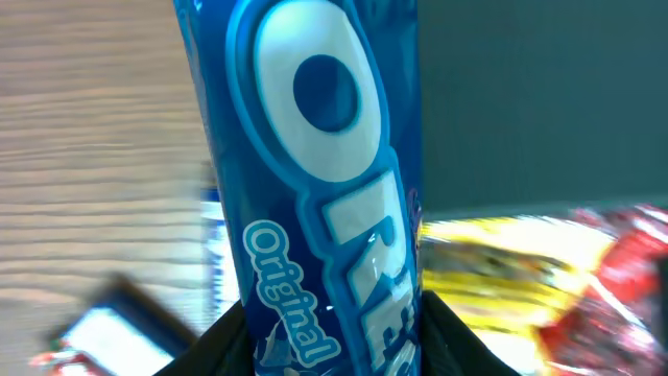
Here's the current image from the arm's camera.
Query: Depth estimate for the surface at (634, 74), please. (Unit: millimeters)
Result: 150 mm
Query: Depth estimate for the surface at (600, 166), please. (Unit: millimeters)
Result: 142 mm
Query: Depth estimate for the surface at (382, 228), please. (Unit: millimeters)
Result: 64 mm
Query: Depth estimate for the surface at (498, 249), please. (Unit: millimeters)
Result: 191 mm
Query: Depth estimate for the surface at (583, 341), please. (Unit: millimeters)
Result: 201 mm
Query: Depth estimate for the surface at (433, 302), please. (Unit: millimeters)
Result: 84 mm
